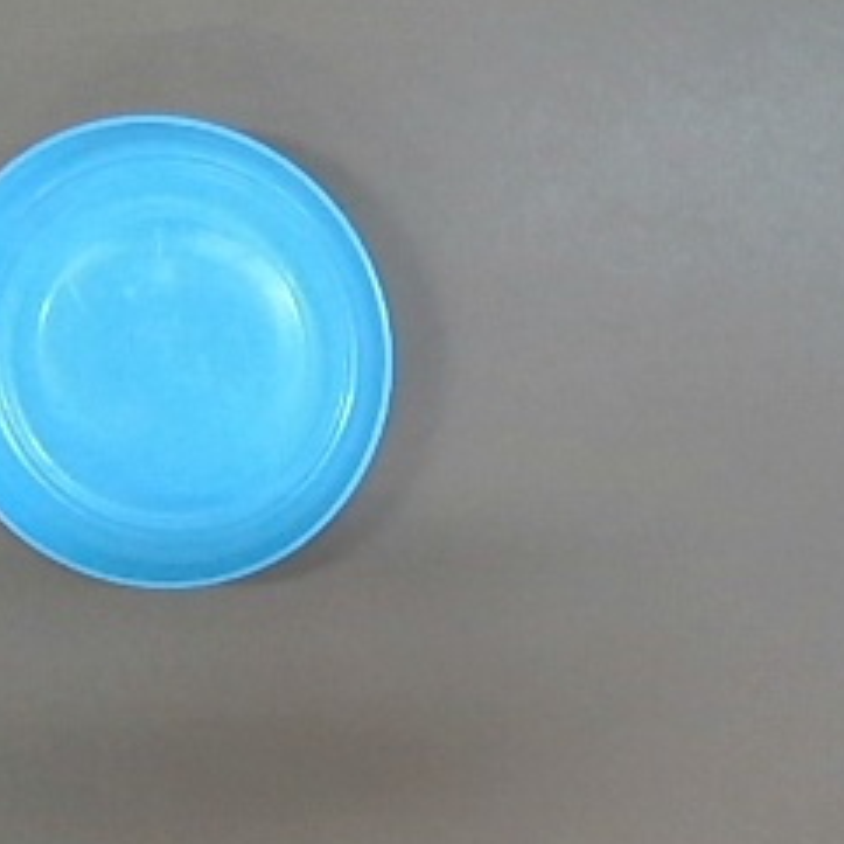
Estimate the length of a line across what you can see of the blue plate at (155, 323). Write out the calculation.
Real size: about 19.7 cm
Opposite edges: (159, 117), (159, 586)
Apparent size = 586 - 117 = 469 px
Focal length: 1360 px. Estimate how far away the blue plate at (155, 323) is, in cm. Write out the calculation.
Distance = focal length * real size / apparent size = 1360 * 19.7 / 469 = 57.1 cm
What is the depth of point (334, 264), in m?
0.574
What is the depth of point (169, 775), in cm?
63.3
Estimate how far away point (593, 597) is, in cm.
61.3
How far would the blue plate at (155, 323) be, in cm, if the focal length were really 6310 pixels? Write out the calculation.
Distance = focal length * real size / apparent size = 6310 * 19.7 / 469 = 265.0 cm
